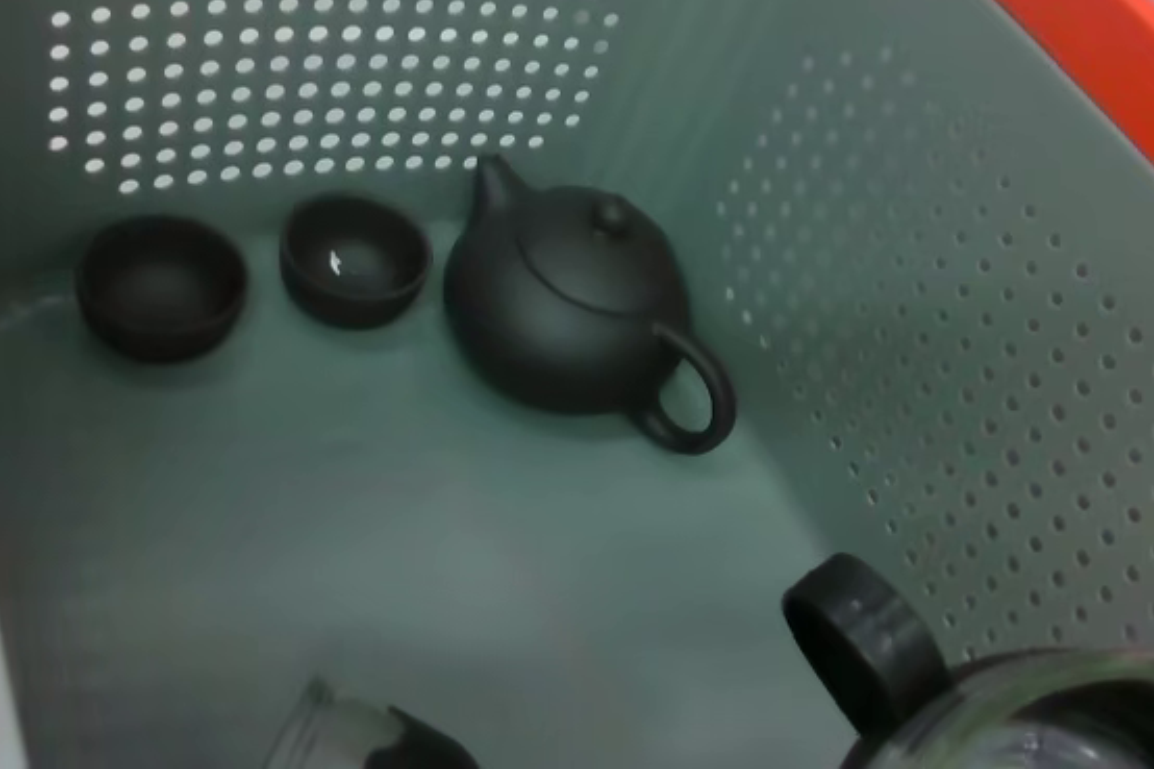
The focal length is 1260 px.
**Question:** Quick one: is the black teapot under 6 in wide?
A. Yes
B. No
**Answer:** A. Yes

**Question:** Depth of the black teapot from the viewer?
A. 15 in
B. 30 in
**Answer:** A. 15 in

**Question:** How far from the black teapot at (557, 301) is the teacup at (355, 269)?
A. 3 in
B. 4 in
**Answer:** A. 3 in

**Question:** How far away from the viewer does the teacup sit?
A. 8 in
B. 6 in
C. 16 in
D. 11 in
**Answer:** C. 16 in

